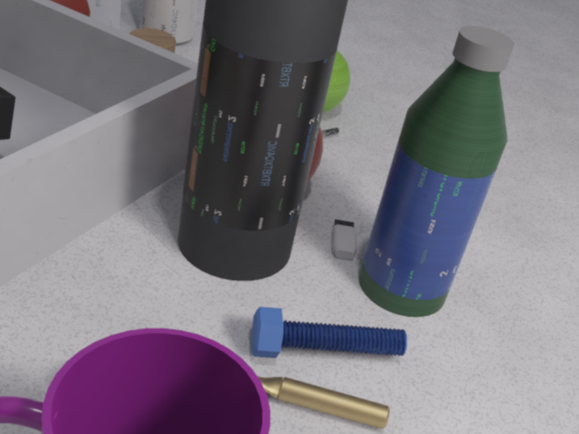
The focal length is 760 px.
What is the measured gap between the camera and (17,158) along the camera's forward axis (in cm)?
41.4

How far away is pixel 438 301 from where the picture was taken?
1.574 feet

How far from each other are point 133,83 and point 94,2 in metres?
0.197

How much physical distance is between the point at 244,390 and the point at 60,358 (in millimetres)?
143

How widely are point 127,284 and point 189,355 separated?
0.512 feet

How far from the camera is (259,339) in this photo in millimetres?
415

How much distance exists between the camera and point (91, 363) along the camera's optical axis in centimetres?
29.8

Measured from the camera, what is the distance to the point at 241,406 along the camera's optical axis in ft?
1.013

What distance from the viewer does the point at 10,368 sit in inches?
15.45

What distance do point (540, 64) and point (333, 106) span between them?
0.352 meters

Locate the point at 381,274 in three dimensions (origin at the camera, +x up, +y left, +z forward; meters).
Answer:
(-0.036, -0.057, 0.472)

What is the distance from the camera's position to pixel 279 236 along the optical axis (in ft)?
1.544

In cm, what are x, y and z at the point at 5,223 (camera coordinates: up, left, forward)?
(-0.4, 15.5, 41.9)

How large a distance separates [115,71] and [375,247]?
251 mm

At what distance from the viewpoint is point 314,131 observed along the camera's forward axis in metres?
0.440

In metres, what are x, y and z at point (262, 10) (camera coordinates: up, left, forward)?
(0.103, 0.013, 0.378)

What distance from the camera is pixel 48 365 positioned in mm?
398
